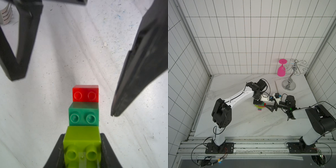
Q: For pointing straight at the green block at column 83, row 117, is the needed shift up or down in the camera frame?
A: up
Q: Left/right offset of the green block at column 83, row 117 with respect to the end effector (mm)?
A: right 1 millimeter
